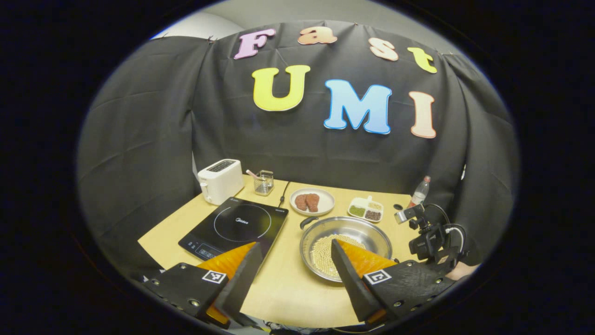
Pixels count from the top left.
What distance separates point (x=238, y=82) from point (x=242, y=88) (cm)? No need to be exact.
Estimated: 7 cm.
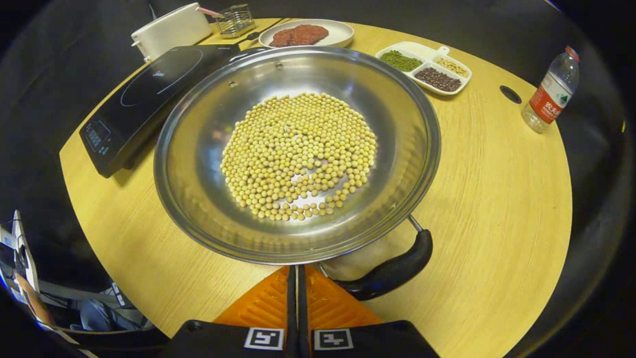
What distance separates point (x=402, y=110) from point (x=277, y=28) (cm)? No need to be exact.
Estimated: 44 cm.
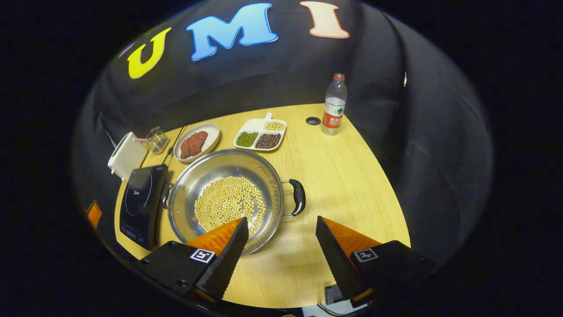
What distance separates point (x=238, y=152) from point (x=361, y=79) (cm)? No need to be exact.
Estimated: 64 cm.
